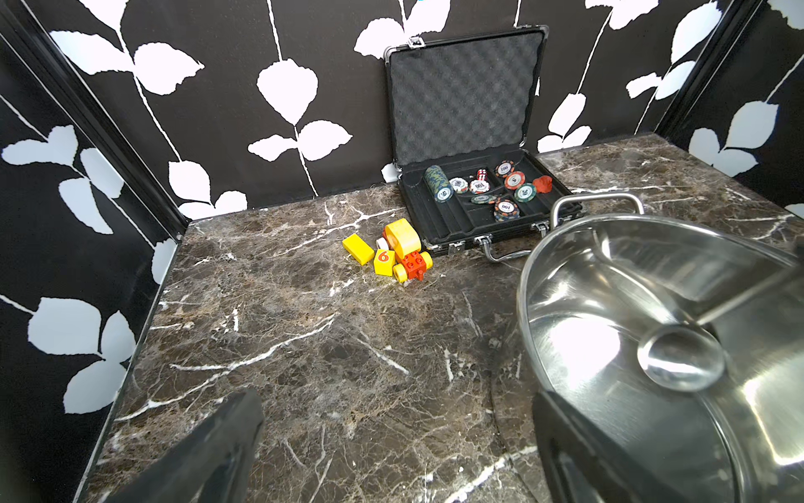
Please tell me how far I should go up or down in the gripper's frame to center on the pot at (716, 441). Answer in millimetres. down: 212
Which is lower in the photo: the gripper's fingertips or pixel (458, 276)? the gripper's fingertips
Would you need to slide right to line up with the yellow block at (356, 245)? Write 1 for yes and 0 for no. 0
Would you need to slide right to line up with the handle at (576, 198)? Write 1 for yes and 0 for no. 1
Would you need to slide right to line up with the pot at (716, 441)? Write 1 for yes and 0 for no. 1
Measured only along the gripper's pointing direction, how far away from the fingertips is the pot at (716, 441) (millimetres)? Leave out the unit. 110
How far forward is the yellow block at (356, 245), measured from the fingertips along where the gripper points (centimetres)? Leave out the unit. 37.8
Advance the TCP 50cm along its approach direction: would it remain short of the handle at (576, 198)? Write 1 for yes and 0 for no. 0
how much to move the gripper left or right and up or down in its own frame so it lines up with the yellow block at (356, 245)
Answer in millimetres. left: 68 / down: 137
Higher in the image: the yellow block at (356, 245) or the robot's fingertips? the yellow block at (356, 245)
